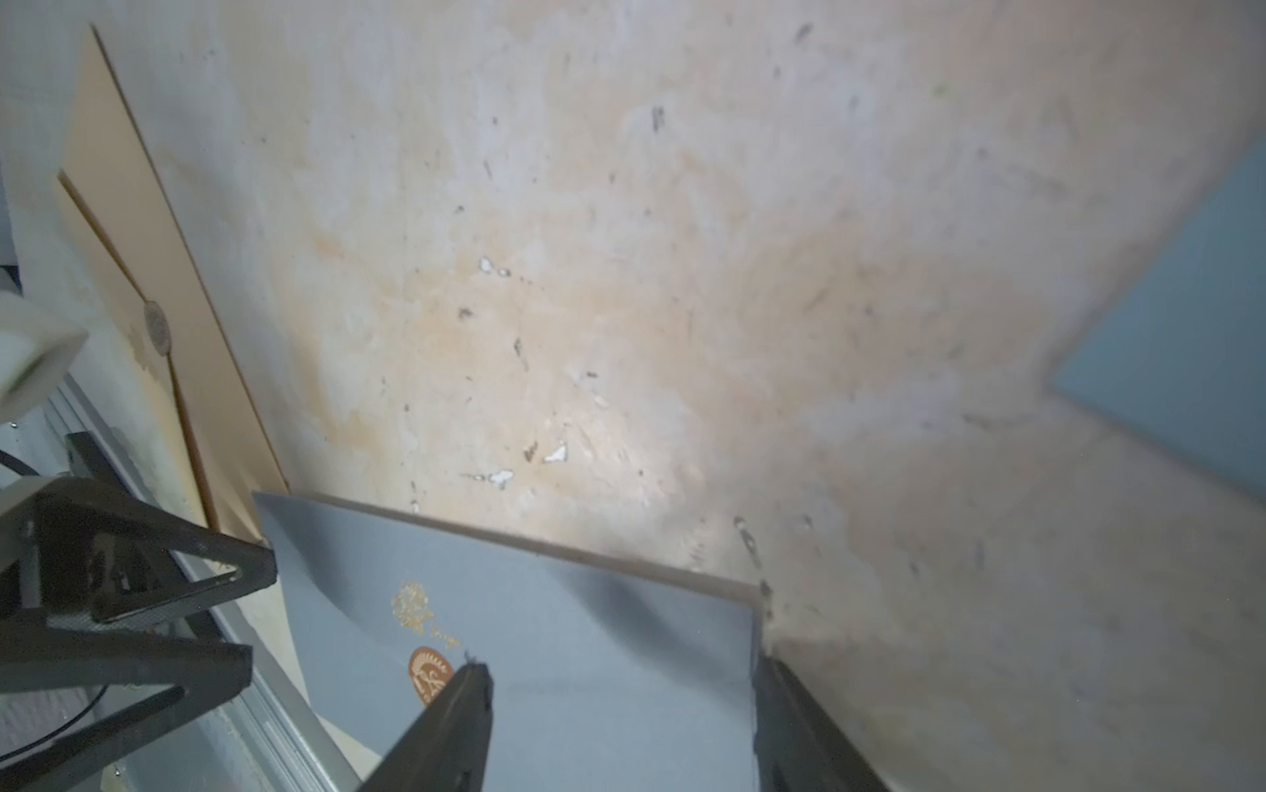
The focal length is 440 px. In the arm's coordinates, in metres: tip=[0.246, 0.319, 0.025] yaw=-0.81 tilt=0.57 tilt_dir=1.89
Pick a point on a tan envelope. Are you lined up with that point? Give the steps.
Tan envelope: pixel (157, 274)
Spot straight below the gripper: (653, 638)
Offset right in the picture ≈ -0.260 m
Offset up in the picture ≈ 0.084 m
Picture right, in the arm's axes = (cos(yaw), sin(yaw)) = (cos(-0.81), sin(-0.81)) = (0.689, -0.724)
Picture up, in the arm's axes = (-sin(yaw), cos(yaw)) = (0.724, 0.689)
Move = offset right × picture right + offset up × picture up = -0.260 × (0.689, -0.724) + 0.084 × (0.724, 0.689) = (-0.118, 0.246) m
New position = tip + move = (0.246, 0.319) + (-0.118, 0.246) = (0.128, 0.565) m
Length of the move = √((-0.118)² + 0.246²) = 0.273 m
Lined up (within 0.02 m)? 0.273 ≥ 0.02, so no
